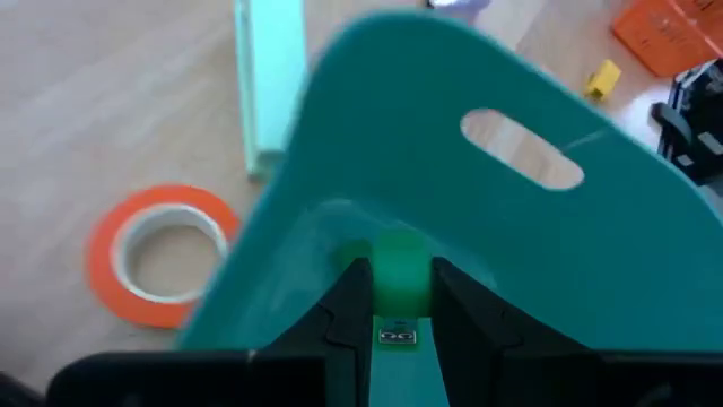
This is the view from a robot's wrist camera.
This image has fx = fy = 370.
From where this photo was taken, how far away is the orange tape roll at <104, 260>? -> Around 14.4cm.
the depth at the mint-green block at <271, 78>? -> About 18.1cm from the camera.
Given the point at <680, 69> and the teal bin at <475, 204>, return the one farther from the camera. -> The point at <680, 69>, by depth.
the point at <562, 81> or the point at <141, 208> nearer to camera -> The closer one is the point at <141, 208>.
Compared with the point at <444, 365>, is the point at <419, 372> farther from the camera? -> Yep.
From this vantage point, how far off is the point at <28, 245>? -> It's 15.7cm away.
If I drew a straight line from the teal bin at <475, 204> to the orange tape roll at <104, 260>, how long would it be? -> I get 16.9cm.
